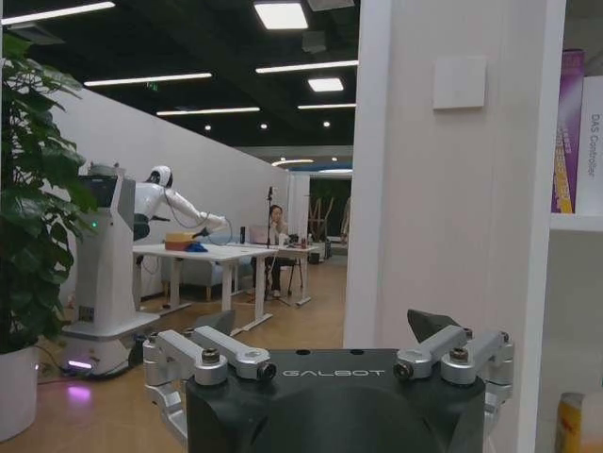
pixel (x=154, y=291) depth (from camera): 445.2 cm
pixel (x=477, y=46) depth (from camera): 66.7 cm
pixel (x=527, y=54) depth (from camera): 48.5 cm
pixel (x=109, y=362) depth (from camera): 232.3 cm
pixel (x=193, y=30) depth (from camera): 511.4 cm
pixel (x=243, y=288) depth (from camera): 528.1 cm
